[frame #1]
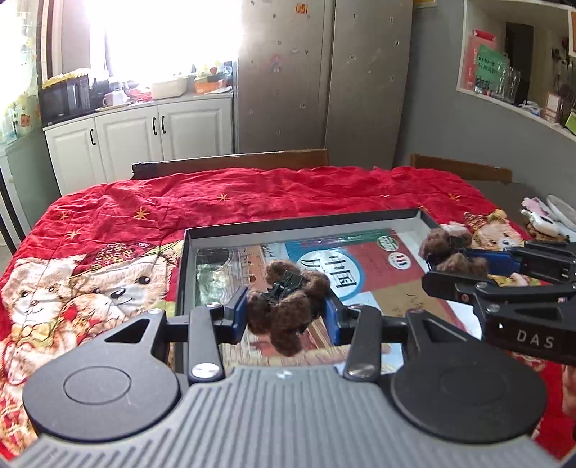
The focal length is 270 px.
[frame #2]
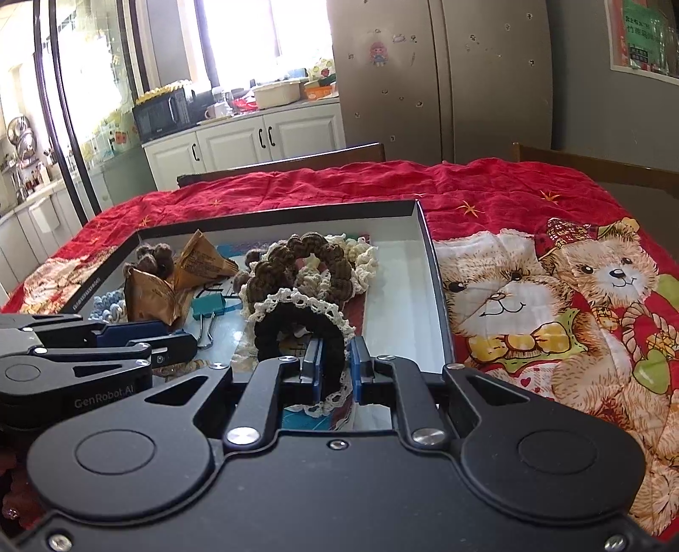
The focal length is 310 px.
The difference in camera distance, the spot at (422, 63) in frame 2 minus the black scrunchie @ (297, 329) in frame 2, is 0.84 metres.
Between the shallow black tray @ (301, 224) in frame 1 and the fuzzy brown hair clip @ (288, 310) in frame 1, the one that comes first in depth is the fuzzy brown hair clip.
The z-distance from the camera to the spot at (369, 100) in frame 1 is 1.25 metres.
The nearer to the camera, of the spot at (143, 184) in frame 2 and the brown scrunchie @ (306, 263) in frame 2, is the brown scrunchie @ (306, 263) in frame 2.
